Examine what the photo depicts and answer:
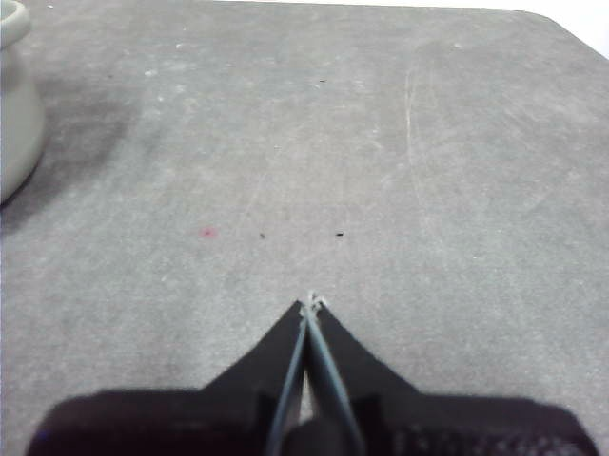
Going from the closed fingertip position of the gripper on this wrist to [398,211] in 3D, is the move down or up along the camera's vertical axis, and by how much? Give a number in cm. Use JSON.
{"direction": "up", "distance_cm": 3.7}

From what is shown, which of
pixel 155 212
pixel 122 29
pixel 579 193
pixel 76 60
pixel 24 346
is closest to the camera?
pixel 24 346

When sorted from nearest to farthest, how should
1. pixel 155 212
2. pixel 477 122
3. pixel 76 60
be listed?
1. pixel 155 212
2. pixel 477 122
3. pixel 76 60

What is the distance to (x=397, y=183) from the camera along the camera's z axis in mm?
336

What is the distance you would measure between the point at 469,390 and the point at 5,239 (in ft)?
0.945

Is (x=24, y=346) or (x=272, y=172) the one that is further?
(x=272, y=172)

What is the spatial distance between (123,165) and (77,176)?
0.033 meters

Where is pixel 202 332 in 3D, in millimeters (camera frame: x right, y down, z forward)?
(-59, 57, 230)

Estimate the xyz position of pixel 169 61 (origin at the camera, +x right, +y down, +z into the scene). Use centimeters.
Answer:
(-16.0, -18.6, 48.5)

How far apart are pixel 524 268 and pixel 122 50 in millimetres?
479

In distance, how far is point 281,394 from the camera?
79 mm

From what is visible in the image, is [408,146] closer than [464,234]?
No

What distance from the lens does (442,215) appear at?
310 millimetres

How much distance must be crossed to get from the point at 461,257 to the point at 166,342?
18.6 cm

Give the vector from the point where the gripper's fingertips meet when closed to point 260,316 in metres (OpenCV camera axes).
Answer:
(-0.029, 0.025, 0.105)

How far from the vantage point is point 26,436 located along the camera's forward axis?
18.7 centimetres

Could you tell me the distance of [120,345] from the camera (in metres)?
0.222

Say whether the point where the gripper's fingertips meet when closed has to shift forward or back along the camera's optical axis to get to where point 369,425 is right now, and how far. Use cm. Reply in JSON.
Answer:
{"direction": "back", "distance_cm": 7.2}

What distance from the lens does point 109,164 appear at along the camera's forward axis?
33.7 cm

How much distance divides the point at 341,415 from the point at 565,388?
0.188 metres

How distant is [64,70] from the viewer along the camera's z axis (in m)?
0.456

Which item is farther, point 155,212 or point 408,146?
point 408,146

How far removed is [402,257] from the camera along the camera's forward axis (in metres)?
0.277

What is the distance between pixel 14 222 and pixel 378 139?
285mm

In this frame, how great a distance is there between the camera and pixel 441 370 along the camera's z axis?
0.220 meters

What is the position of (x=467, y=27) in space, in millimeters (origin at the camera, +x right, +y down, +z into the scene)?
(221, -285, 614)

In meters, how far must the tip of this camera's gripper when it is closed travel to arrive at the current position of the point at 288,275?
0.129
